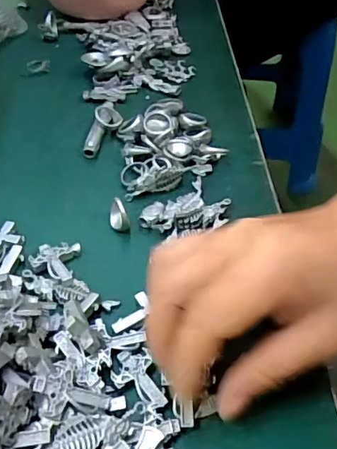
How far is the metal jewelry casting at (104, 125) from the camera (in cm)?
37.9
